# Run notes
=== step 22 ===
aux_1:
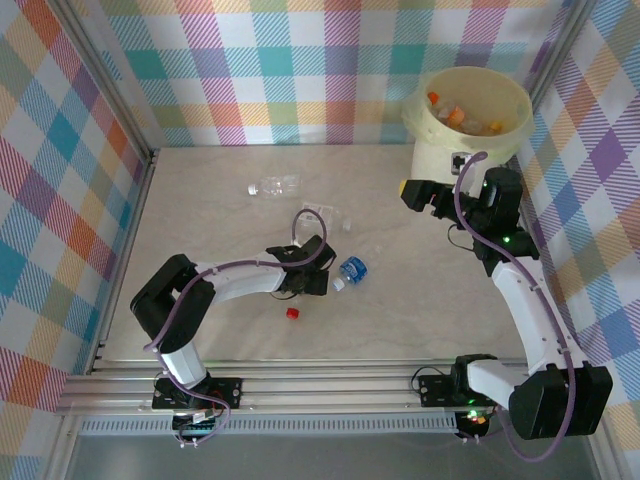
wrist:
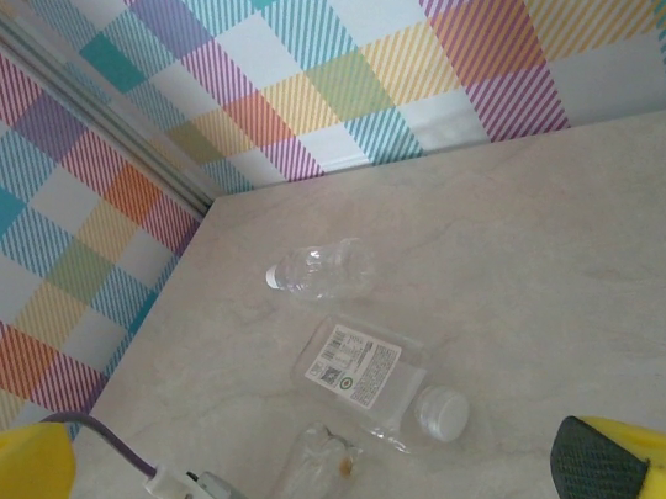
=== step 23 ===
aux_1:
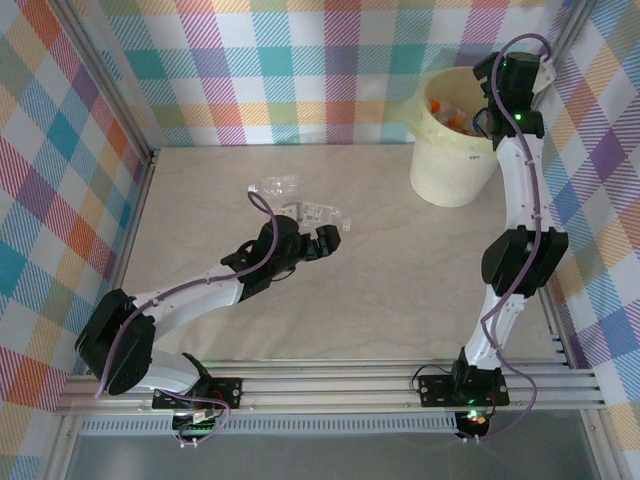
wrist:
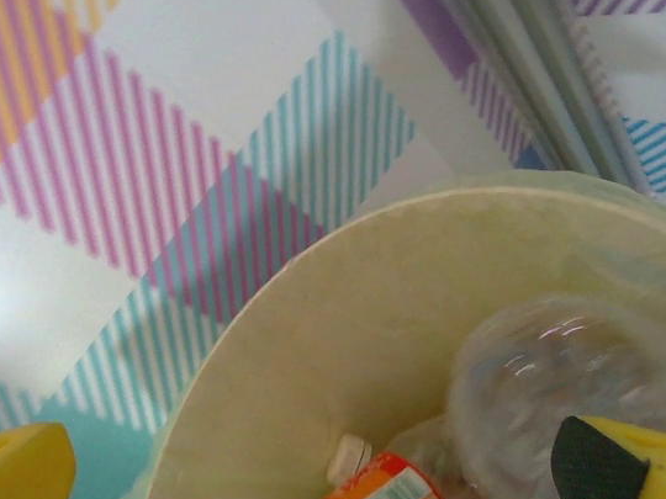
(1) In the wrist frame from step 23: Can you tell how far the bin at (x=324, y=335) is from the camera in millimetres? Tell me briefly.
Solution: 270mm or so.
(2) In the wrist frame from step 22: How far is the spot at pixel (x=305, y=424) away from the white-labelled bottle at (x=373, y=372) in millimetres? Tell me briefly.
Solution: Estimated: 119mm.
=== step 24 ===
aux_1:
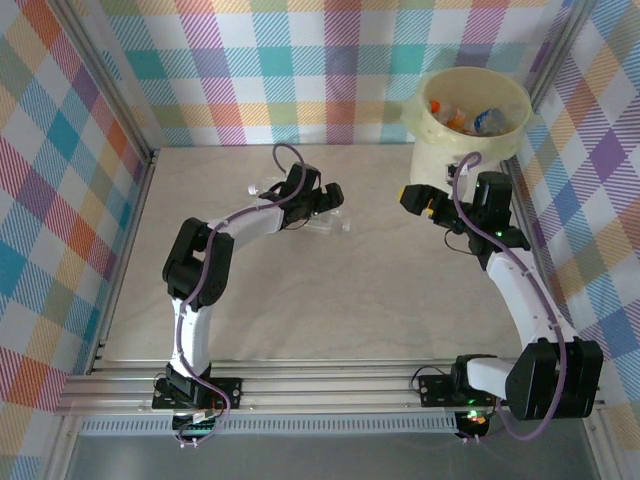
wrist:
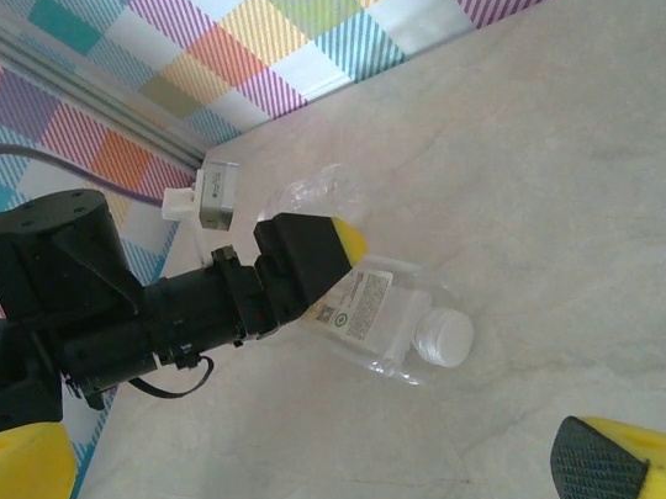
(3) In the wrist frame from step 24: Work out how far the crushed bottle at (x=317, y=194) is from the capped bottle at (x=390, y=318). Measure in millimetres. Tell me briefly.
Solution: About 235mm apart.
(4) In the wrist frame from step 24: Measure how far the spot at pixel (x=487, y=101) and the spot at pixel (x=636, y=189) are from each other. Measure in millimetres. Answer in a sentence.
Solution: I'd say 168mm.
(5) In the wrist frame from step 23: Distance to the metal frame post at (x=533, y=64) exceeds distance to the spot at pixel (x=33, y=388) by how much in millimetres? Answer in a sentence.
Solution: Depth difference is 54mm.
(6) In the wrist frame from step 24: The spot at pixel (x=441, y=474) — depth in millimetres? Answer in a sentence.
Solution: It's about 335mm away.
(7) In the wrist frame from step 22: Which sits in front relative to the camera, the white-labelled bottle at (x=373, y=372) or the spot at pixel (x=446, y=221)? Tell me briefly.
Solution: The white-labelled bottle at (x=373, y=372), by the look of it.
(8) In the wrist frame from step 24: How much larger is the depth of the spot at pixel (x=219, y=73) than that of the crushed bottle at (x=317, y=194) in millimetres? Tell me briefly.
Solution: by 137mm
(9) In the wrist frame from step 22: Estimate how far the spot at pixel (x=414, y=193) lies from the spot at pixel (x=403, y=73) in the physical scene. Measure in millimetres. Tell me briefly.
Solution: Straight line: 139mm.
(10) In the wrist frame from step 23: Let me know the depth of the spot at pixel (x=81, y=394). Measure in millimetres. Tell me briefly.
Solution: About 271mm from the camera.
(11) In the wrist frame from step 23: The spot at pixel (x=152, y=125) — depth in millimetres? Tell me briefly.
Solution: 238mm, roughly.
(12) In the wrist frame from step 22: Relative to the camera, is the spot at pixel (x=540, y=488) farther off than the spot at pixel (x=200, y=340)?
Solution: no
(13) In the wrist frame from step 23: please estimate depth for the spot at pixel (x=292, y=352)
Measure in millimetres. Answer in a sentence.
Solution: It's roughly 268mm from the lens.
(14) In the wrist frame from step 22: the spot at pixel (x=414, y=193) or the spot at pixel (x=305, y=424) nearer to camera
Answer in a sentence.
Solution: The spot at pixel (x=305, y=424) sits closer.
